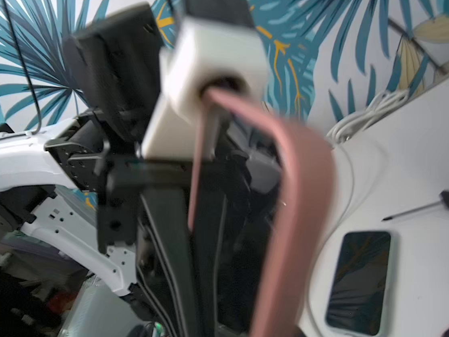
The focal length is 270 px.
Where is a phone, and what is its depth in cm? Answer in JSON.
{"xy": [356, 313], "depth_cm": 35.5}
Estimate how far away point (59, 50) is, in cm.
60.1
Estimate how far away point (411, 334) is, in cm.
31.3
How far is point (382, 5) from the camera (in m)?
0.55
